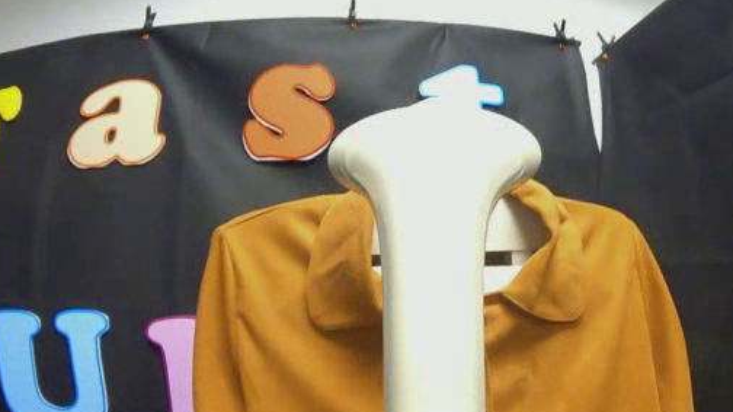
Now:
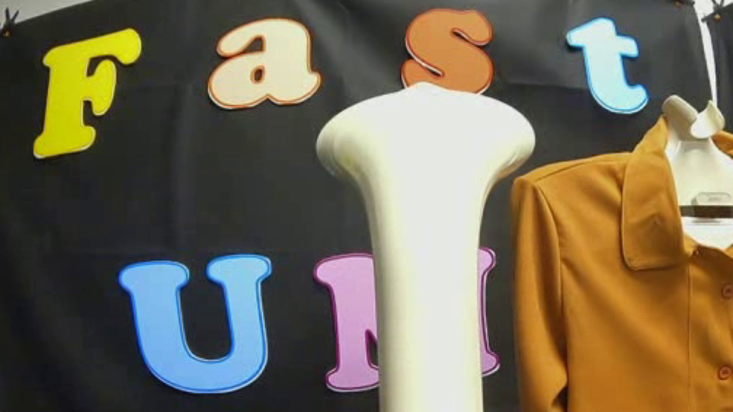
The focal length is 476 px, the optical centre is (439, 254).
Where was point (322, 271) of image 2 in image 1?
[153, 330]
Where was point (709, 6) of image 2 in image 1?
[597, 46]
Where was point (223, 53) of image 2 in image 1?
[84, 113]
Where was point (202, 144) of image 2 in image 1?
[58, 202]
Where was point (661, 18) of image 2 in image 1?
[538, 62]
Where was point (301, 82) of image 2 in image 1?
[147, 143]
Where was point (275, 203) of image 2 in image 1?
[116, 261]
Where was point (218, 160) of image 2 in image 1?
[71, 218]
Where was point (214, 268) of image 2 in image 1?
[61, 320]
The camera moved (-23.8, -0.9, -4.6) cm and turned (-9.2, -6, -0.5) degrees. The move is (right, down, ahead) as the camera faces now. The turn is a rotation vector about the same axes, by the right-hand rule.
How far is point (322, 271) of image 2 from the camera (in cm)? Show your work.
In image 1: (153, 330)
Lens distortion: too large to triangulate
Depth by eye ≈ 90.7 cm
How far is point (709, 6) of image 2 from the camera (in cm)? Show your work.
In image 1: (597, 46)
Lens distortion: too large to triangulate
Depth by eye ≈ 111.7 cm
